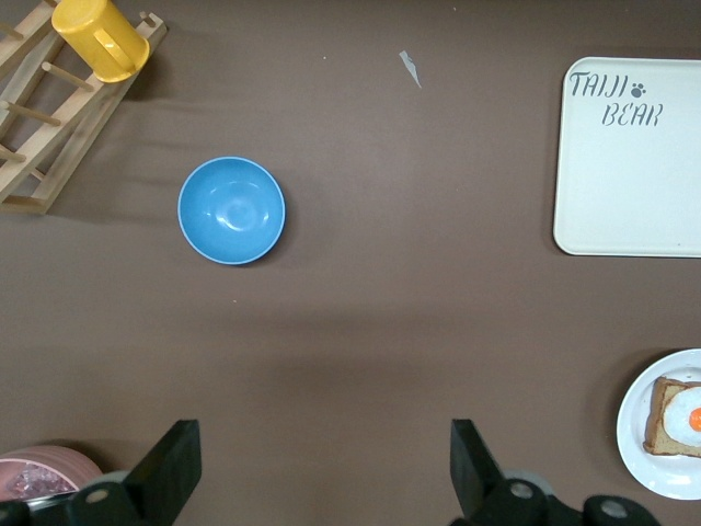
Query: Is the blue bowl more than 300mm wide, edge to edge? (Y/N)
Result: N
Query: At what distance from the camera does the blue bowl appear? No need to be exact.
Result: About 569mm
